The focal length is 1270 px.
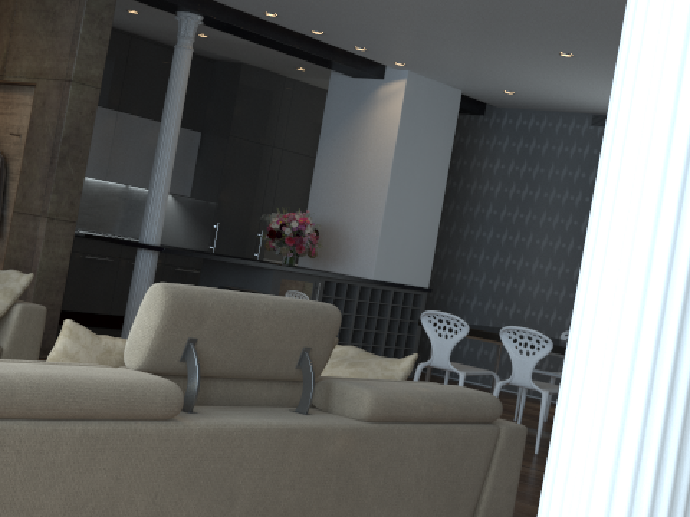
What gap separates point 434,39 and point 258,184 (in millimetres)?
4240

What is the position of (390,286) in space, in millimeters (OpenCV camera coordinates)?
(451, 276, 12614)

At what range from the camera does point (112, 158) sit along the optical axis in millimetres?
13133

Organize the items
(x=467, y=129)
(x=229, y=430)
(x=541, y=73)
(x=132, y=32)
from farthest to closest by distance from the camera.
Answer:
(x=467, y=129) > (x=132, y=32) > (x=541, y=73) > (x=229, y=430)

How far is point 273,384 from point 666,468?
9.27ft

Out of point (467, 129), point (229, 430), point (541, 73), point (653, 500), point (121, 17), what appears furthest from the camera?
point (467, 129)

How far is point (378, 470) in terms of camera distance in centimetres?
415

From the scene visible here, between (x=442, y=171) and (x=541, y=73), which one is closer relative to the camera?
(x=541, y=73)

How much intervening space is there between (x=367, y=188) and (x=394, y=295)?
1.16 m

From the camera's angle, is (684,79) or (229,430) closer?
(684,79)

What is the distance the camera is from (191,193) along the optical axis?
14024 mm

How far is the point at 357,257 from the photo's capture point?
12.5m

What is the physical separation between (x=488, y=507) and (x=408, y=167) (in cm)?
805

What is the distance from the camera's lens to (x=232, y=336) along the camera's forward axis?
12.5 ft

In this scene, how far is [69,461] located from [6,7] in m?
7.45

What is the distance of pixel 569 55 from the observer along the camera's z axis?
10.0 metres

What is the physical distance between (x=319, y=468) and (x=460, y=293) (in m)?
10.0

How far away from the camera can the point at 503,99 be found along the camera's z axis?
1315cm

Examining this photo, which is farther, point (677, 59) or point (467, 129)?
point (467, 129)

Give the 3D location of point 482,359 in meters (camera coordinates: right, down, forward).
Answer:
(1.47, 1.08, 13.58)

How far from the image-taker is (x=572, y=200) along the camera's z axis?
13.1 meters

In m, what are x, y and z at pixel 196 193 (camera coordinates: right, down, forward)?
(-1.62, -0.72, 13.98)

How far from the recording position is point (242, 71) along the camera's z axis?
1377cm
